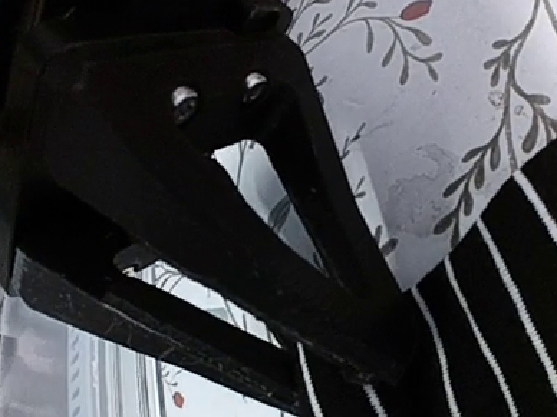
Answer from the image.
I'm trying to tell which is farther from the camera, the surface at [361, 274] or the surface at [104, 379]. surface at [104, 379]
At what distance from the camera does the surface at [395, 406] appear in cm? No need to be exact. 9
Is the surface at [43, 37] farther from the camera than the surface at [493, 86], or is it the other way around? surface at [493, 86]
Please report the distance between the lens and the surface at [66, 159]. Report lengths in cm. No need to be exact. 8
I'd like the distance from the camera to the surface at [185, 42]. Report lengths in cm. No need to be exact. 9
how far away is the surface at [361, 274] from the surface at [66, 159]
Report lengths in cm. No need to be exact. 6
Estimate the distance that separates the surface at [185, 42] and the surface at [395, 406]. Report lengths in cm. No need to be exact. 8
